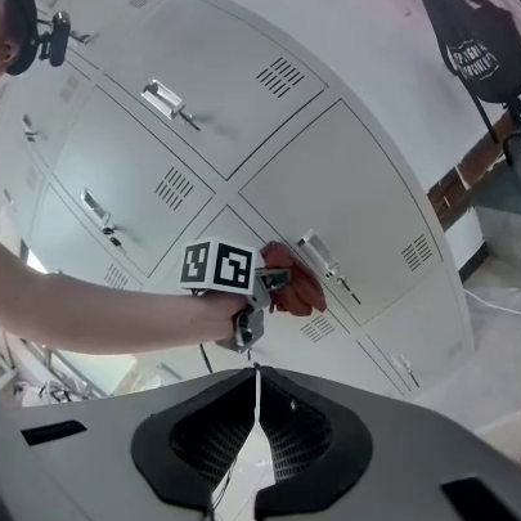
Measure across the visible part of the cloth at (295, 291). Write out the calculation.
Actual size: about 12.8 cm
Endpoints: (289, 248), (299, 316)
Size in pixels = sqrt((299 - 289)^2 + (316 - 248)^2) = 69 px
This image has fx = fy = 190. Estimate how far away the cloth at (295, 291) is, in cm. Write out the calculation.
Depth = focal length * actual size / size in pixels = 190 * 12.8 / 69 = 35.2 cm
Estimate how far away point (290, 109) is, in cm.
26.7
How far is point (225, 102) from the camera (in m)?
0.273
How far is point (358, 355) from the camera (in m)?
0.447
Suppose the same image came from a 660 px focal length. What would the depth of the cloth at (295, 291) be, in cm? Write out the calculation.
Depth = focal length * actual size / size in pixels = 660 * 12.8 / 69 = 122.4 cm
